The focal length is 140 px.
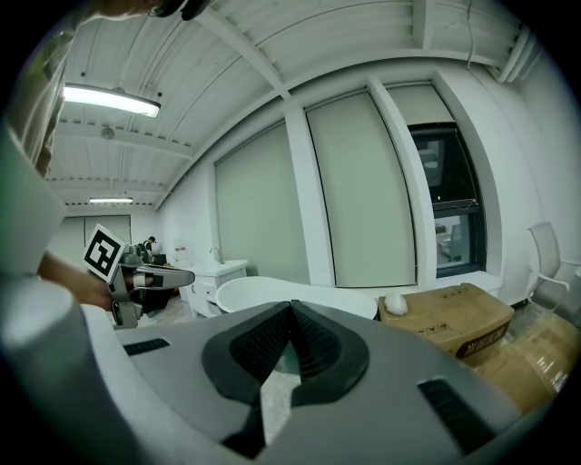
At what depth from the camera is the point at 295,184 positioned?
4.754ft

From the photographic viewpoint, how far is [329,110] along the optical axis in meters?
1.214

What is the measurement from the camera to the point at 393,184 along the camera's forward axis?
39.67 inches

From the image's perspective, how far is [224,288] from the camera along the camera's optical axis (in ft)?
3.686

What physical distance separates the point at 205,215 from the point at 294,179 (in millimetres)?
1589

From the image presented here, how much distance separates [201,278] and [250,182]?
4.395 feet

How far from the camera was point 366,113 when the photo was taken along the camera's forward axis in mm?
1037

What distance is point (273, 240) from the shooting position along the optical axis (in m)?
1.606

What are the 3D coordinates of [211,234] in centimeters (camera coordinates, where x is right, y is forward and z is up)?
(-127.8, 198.0, -3.7)

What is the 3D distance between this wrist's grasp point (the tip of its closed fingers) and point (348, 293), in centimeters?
112.1

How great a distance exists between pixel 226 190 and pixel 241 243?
35.33 inches

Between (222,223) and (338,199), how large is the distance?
1745 millimetres

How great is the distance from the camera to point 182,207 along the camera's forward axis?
2549 millimetres

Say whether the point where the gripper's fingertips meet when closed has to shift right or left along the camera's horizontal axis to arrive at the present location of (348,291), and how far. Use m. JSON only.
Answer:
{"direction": "right", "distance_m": 0.466}

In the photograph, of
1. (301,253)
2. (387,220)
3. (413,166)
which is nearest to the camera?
(413,166)

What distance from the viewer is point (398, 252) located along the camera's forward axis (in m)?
1.013

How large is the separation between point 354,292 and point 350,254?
0.362 metres

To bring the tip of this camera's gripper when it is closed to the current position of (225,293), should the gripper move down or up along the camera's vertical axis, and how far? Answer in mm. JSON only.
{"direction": "down", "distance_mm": 487}

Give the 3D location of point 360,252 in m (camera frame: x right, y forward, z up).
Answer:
(0.632, 1.176, -0.189)

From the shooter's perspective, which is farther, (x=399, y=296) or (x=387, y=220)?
(x=387, y=220)

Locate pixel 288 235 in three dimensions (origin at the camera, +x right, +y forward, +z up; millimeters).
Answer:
(-43, 1515, -36)

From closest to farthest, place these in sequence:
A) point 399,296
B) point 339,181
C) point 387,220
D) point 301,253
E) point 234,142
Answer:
point 399,296 < point 387,220 < point 339,181 < point 301,253 < point 234,142

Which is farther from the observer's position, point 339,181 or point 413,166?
point 339,181

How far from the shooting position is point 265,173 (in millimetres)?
1633

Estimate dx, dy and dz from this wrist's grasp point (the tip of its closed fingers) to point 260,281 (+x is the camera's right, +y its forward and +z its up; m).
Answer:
(-0.321, 1.276, -0.471)

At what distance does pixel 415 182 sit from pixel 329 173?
0.771 meters

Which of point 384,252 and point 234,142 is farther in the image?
point 234,142
